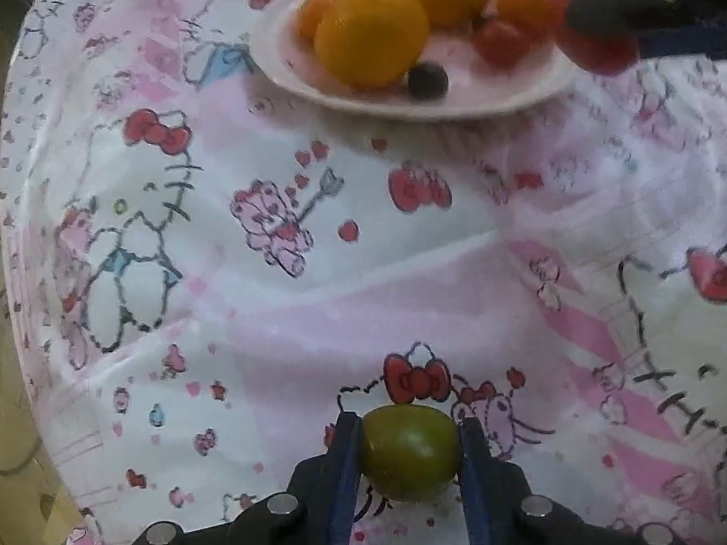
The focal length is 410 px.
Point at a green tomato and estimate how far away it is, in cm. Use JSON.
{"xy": [410, 452], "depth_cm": 11.2}
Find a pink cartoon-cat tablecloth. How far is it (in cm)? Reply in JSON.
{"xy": [405, 272], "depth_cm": 16.3}
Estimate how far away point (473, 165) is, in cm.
18.2
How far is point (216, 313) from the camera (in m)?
0.144
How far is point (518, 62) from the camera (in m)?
0.202
